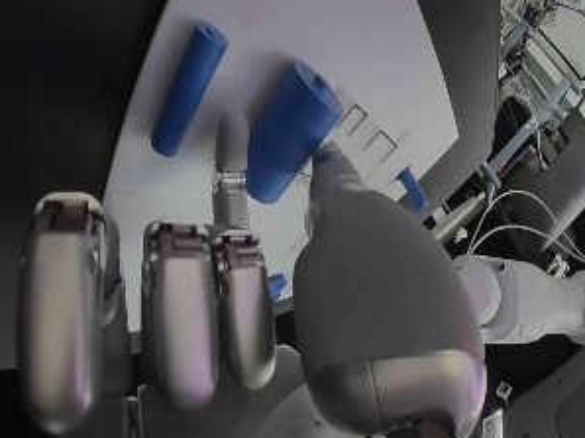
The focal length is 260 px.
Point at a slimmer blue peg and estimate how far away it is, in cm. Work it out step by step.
Position in the image: (189, 87)
Endpoints: (155, 152), (214, 28)
Span in the image = √((214 − 155)² + (152 − 28)²) = 137 px
Real span ≈ 5.4 cm
Depth = focal length × real span ÷ span in the image = 260 × 5.4 ÷ 137 = 10.2 cm
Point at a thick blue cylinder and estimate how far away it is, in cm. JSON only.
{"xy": [283, 130], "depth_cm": 12.9}
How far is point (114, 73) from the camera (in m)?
0.096
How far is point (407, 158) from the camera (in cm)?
27.7
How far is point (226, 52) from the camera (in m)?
0.111
